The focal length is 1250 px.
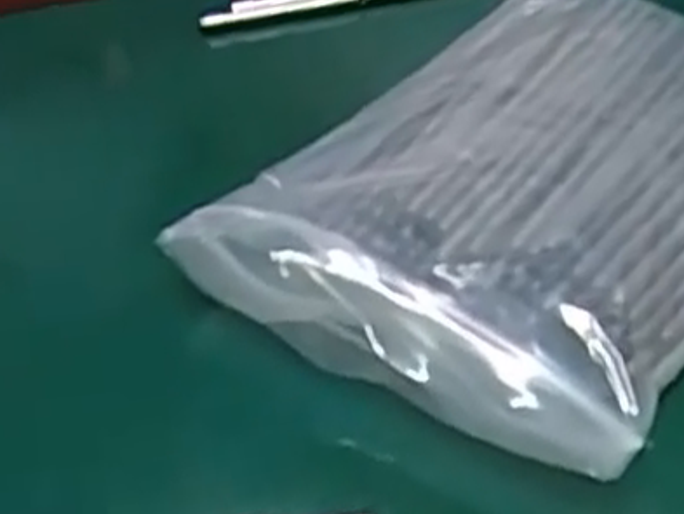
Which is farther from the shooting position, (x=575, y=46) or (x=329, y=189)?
(x=575, y=46)

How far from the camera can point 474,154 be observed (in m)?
0.364

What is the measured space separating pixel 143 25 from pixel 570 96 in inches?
7.11

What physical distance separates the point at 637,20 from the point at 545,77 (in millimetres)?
49

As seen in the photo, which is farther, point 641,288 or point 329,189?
point 329,189

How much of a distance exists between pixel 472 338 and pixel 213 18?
0.208 metres

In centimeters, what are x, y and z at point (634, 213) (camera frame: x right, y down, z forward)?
(8.2, -1.2, 34.6)

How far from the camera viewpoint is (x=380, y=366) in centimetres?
32.1

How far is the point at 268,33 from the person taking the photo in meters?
0.477

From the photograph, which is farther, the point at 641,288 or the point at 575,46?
the point at 575,46

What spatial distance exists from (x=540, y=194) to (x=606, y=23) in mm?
94

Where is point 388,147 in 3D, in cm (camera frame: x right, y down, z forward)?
(1.4, -3.3, 37.7)

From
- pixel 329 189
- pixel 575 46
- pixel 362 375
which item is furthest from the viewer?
pixel 575 46

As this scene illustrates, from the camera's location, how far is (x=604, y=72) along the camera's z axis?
1.289ft

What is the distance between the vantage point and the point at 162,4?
48.4 centimetres

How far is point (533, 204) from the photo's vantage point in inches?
13.77

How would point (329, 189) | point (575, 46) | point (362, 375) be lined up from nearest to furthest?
point (362, 375), point (329, 189), point (575, 46)

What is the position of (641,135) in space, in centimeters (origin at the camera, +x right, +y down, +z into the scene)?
(8.9, -3.6, 36.9)

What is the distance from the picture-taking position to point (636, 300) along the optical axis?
325 millimetres

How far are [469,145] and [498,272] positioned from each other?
0.048 metres

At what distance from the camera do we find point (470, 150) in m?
0.364

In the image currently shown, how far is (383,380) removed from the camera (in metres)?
0.322

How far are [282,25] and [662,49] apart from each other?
0.481 feet
